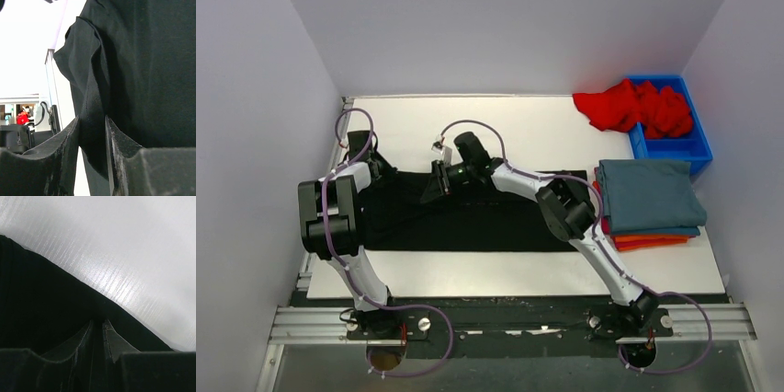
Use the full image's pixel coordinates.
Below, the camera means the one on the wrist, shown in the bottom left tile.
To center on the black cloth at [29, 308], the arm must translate left.
